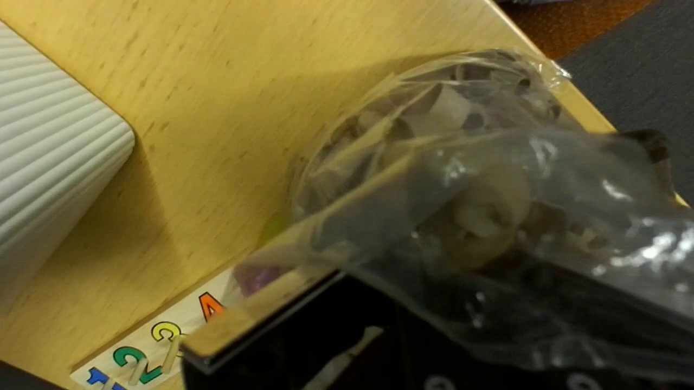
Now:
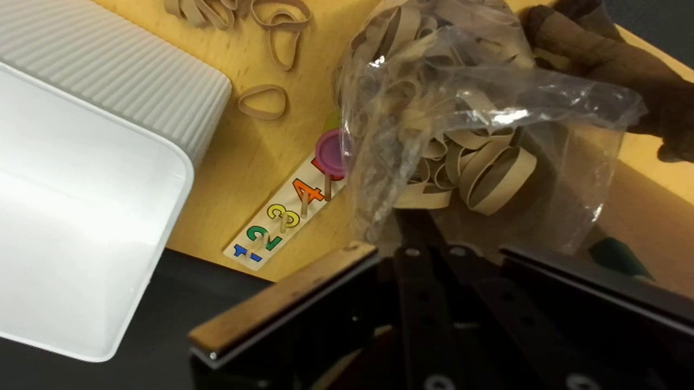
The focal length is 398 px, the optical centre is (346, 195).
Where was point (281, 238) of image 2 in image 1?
[165, 369]
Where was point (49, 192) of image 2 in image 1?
out of view
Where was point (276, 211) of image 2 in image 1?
[166, 332]
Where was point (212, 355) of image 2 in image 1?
on the gripper
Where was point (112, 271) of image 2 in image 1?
out of view
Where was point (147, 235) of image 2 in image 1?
out of view
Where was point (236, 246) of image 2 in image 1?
[93, 369]
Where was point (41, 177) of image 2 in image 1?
out of view
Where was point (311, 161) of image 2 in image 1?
[233, 273]
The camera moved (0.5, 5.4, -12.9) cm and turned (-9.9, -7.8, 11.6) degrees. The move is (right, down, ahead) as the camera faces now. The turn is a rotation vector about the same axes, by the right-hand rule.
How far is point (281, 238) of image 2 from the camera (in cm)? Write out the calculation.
Match in image 1: (165, 369)
Lens distortion: small
Corrected for the turn = (165, 369) rotated by (9.9, 7.8, -11.6) degrees = (263, 311)
Parallax in y = 311 - 238 = 73 px
Pixels from centre = 311 - 195 = 116 px
Depth = (focal length × move down - pixels from centre × move ahead) / parallax = (398 × 5.4 - 116 × (-12.9)) / 73 = (2149.2 - (-1496.4)) / 73 = 3645.6 / 73 = 49.9 cm
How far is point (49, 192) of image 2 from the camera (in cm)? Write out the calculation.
Match in image 1: out of view, so can't triangulate
Estimated depth ≈ 47.6 cm
